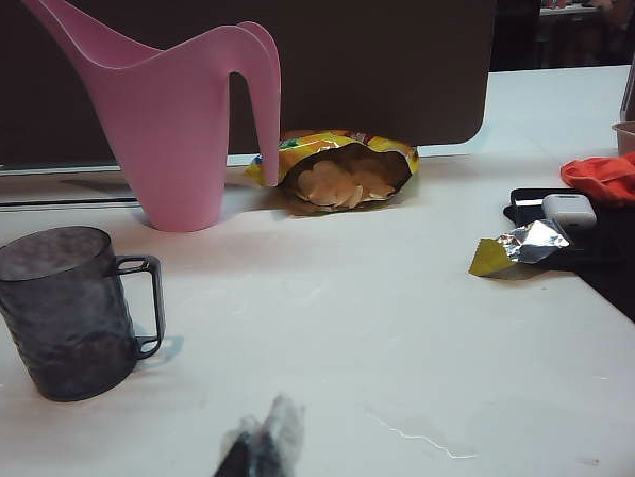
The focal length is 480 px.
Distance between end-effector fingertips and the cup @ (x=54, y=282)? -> 24.1 cm
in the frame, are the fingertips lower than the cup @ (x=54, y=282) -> yes
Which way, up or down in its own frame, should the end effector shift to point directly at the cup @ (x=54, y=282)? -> down
